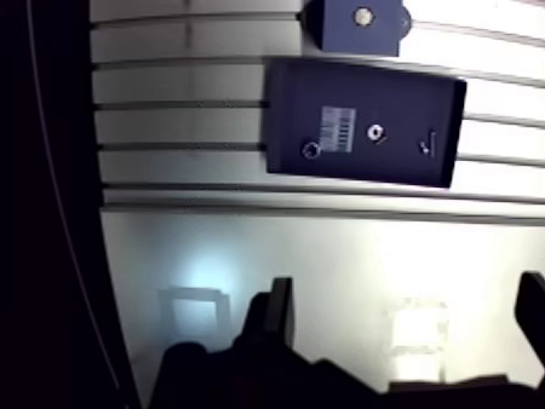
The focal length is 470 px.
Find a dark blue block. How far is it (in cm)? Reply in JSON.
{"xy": [338, 102], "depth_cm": 49.8}
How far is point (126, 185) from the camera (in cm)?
54.1
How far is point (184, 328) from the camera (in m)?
0.61
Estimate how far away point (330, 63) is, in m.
0.48
